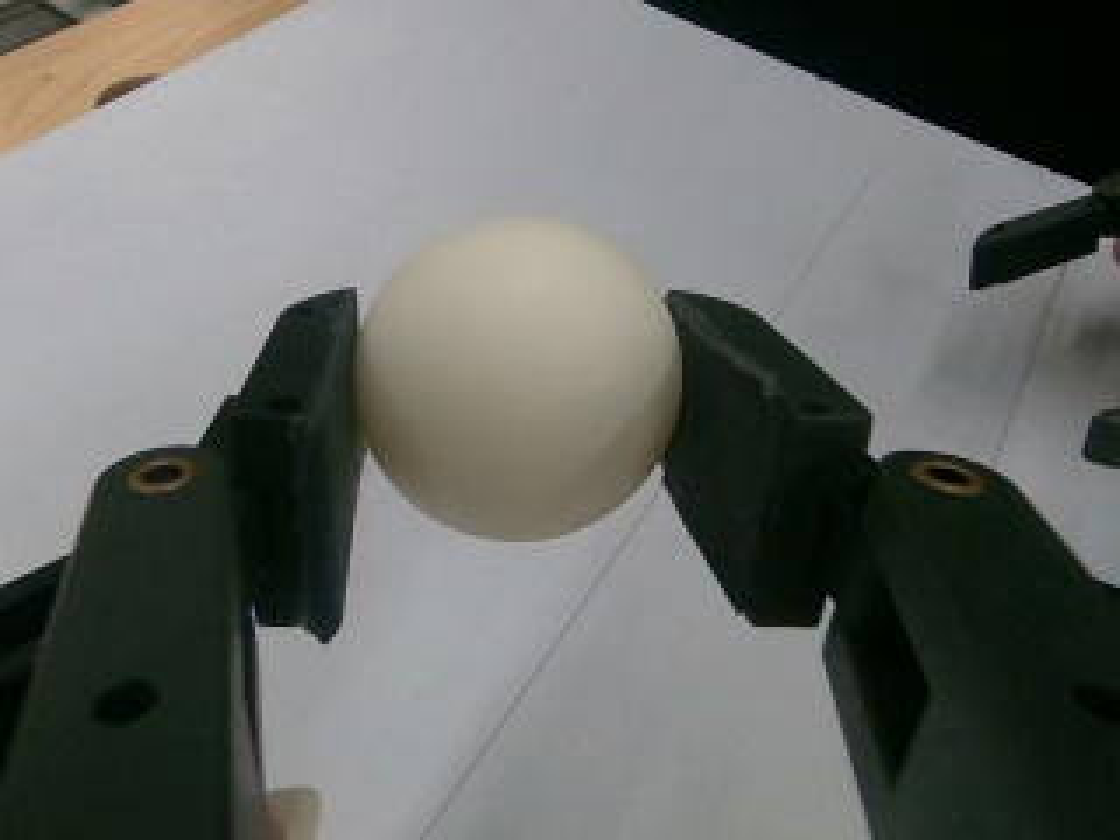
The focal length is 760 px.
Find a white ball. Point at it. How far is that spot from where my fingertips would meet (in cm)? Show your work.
Where the fingertips would meet: at (495, 387), depth: about 10.8 cm
White ball: at (516, 369), depth: about 9.2 cm
Forward = object depth - fingertip depth = 9.2 - 10.8 = -1.6 cm
Right of the fingertips: about 0.2 cm
Down from the fingertips: about -0.2 cm
Total distance = sqrt(forward^2 + right^2 + down^2) = sqrt((-1.6)^2 + 0.2^2 + (-0.2)^2) = 1.6 cm
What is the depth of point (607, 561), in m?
0.236
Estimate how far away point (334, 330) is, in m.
0.099
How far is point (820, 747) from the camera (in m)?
0.209
